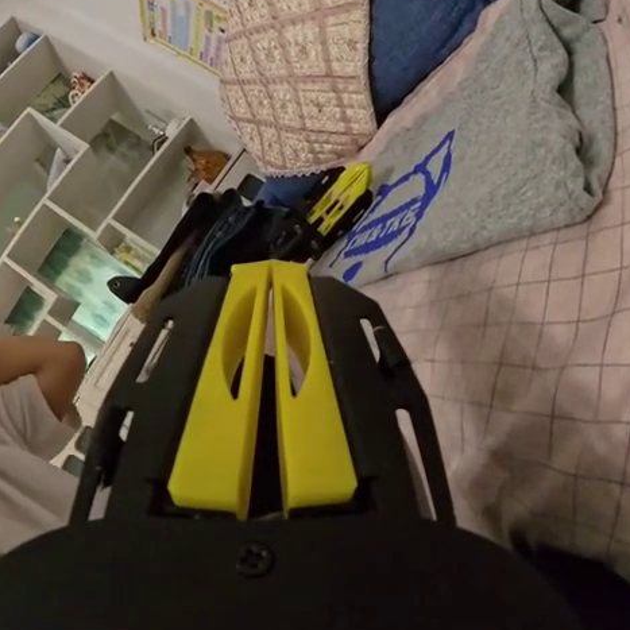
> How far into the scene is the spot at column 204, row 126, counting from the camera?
235.3 centimeters.
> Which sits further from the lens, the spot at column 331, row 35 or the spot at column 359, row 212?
the spot at column 331, row 35
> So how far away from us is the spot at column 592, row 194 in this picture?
18.1 centimeters or so.
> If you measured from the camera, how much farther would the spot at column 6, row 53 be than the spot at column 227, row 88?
Roughly 42.9 centimeters farther from the camera.
